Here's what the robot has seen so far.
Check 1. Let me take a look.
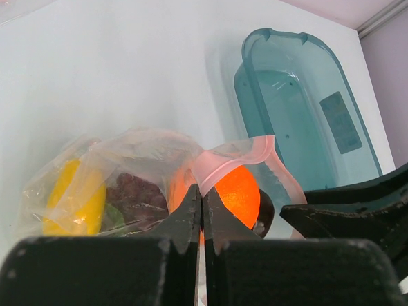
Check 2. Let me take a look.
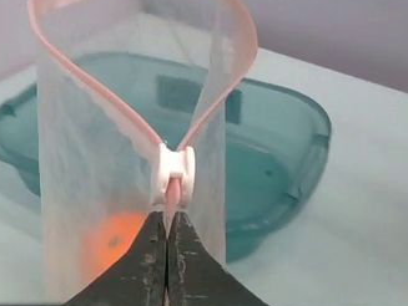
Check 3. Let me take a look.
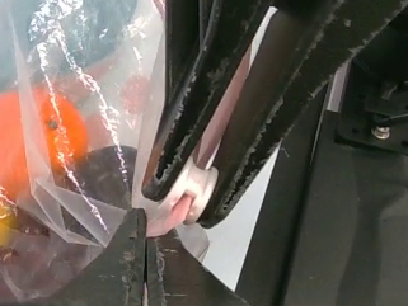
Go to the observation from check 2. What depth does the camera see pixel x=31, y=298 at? 45.3 cm.
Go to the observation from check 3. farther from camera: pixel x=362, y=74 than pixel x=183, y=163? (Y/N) Y.
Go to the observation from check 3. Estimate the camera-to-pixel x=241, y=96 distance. 12.8 cm.
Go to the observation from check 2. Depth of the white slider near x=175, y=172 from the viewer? 9.9 cm.
